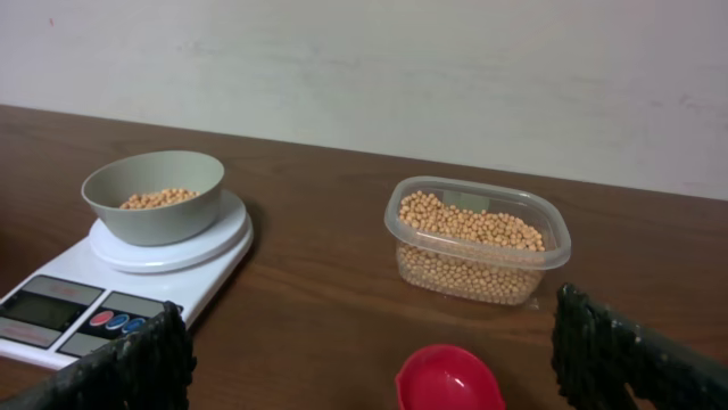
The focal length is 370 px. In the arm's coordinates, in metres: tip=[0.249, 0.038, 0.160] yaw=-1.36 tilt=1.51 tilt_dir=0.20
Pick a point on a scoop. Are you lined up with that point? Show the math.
Scoop: pixel (446, 380)
Spot straight below the gripper: below the picture
Gap right in the picture ≈ 0.069 m
Gap up in the picture ≈ 0.100 m
Picture right, in the arm's axes = (cos(yaw), sin(yaw)) = (cos(-1.36), sin(-1.36)) = (0.209, -0.978)
Picture up, in the arm's axes = (-sin(yaw), cos(yaw)) = (0.978, 0.209)
Move = gap right * picture right + gap up * picture up = 0.069 * (0.209, -0.978) + 0.100 * (0.978, 0.209) = (0.112, -0.047) m
Target = tip + move = (0.249, 0.038) + (0.112, -0.047) = (0.361, -0.009) m
Distance to move = sqrt(0.112^2 + (-0.047)^2) = 0.121 m
Lined up (within 0.02 m)? 0.121 >= 0.02, so no
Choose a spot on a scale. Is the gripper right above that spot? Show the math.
Scale: pixel (87, 300)
Spot straight below the gripper: below the picture
Gap right in the picture ≈ -0.211 m
Gap up in the picture ≈ 0.155 m
Picture right, in the arm's axes = (cos(yaw), sin(yaw)) = (cos(-1.36), sin(-1.36)) = (0.209, -0.978)
Picture up, in the arm's axes = (-sin(yaw), cos(yaw)) = (0.978, 0.209)
Move = gap right * picture right + gap up * picture up = -0.211 * (0.209, -0.978) + 0.155 * (0.978, 0.209) = (0.107, 0.239) m
Target = tip + move = (0.249, 0.038) + (0.107, 0.239) = (0.356, 0.277) m
Distance to move = sqrt(0.107^2 + 0.239^2) = 0.262 m
Lined up (within 0.02 m)? 0.262 >= 0.02, so no
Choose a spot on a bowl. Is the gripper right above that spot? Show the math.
Bowl: pixel (148, 172)
Spot straight below the gripper: below the picture
Gap right in the picture ≈ -0.216 m
Gap up in the picture ≈ 0.285 m
Picture right, in the arm's axes = (cos(yaw), sin(yaw)) = (cos(-1.36), sin(-1.36)) = (0.209, -0.978)
Picture up, in the arm's axes = (-sin(yaw), cos(yaw)) = (0.978, 0.209)
Move = gap right * picture right + gap up * picture up = -0.216 * (0.209, -0.978) + 0.285 * (0.978, 0.209) = (0.234, 0.271) m
Target = tip + move = (0.249, 0.038) + (0.234, 0.271) = (0.483, 0.309) m
Distance to move = sqrt(0.234^2 + 0.271^2) = 0.358 m
Lined up (within 0.02 m)? 0.358 >= 0.02, so no
